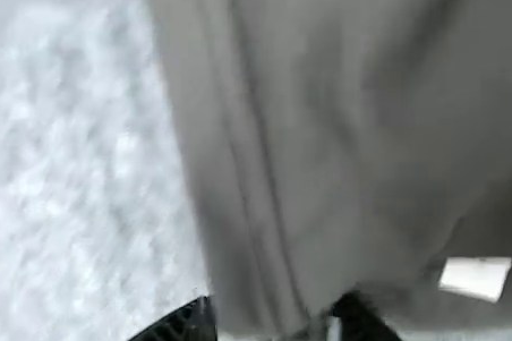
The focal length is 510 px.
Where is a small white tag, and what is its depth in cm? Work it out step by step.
Location: (477, 278)
Edge pixels: (444, 267), (504, 281)
Apparent size = √((504 - 444)² + (281 - 267)²) = 62 px
Actual size ≈ 1.5 cm
Distance from the camera = focal length · actual size / apparent size = 510 · 1.5 / 62 = 12.3 cm
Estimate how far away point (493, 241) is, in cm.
12.3
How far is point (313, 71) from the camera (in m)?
0.108
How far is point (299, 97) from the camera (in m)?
0.111
